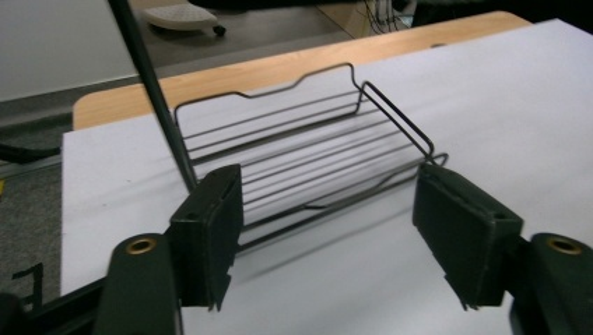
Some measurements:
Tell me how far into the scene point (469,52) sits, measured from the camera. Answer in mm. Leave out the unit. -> 468
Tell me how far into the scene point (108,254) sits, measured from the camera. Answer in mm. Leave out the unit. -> 231
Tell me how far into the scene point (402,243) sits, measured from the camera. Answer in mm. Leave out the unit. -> 250
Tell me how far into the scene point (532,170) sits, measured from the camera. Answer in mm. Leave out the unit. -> 310
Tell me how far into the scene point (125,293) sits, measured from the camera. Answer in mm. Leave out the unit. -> 55
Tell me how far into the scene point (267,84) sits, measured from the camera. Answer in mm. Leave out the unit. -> 412
